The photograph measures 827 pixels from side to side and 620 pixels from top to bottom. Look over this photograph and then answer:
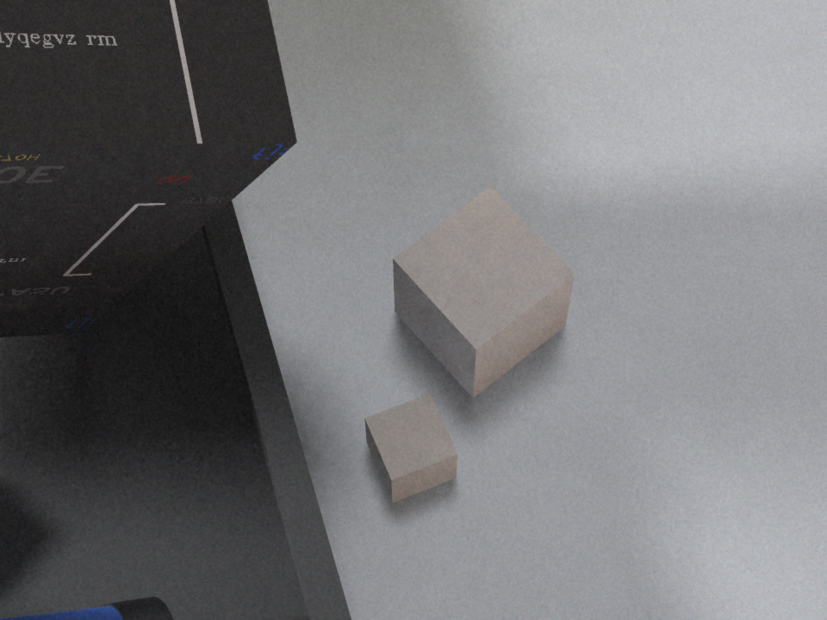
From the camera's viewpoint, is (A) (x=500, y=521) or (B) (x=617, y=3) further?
(B) (x=617, y=3)

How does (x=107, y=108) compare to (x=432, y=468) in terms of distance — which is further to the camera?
(x=432, y=468)

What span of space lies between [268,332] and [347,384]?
8.0 cm

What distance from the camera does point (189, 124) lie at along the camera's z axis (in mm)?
556

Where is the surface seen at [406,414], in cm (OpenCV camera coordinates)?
(-0.3, 3.8, 68.7)

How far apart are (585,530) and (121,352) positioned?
18.9cm

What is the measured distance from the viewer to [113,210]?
1.960 feet

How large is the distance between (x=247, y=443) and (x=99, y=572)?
0.072m

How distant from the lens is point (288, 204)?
2.468ft

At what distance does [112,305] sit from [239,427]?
6.6cm

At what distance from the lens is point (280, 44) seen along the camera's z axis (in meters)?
0.783

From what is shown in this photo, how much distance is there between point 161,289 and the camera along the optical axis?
0.734 m

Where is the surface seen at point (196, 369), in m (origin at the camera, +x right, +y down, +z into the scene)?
(-0.083, 0.023, 0.720)

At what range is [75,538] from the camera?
69.2 cm

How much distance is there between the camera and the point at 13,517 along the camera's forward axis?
2.283 feet

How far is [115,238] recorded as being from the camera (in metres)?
0.624

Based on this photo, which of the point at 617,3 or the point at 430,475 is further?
the point at 617,3

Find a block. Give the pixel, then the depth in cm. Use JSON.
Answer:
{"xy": [411, 448], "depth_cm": 68.2}
